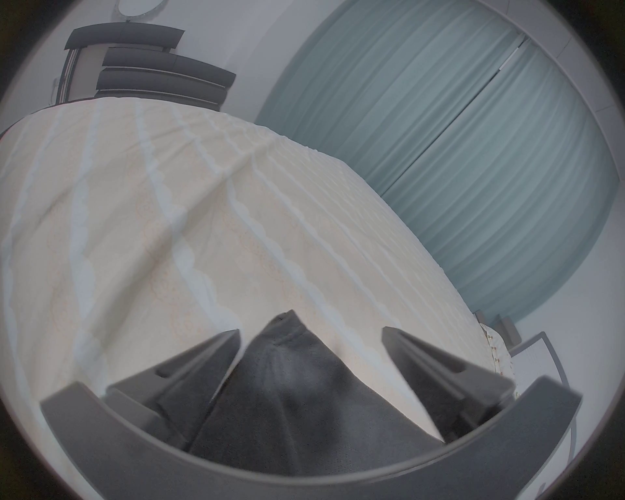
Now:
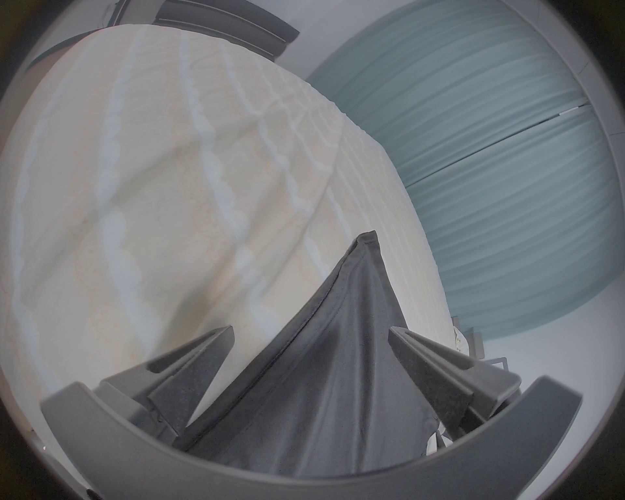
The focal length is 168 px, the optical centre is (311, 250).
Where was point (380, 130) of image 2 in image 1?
[339, 144]
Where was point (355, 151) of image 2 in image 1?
[290, 169]
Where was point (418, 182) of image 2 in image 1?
[396, 182]
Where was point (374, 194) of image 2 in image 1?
[327, 218]
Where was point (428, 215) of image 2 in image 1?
[417, 216]
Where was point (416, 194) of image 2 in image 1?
[396, 197]
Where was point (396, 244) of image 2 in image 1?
[381, 281]
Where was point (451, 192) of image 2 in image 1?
[432, 183]
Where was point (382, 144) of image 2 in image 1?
[345, 158]
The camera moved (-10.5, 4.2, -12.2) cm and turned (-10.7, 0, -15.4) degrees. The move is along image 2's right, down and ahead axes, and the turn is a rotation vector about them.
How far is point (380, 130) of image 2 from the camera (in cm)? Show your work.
Match in image 1: (339, 144)
Lens distortion: too large to triangulate
Depth: about 113.2 cm
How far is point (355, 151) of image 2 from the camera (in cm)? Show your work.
Match in image 1: (290, 169)
Lens distortion: too large to triangulate
Depth: about 40.1 cm
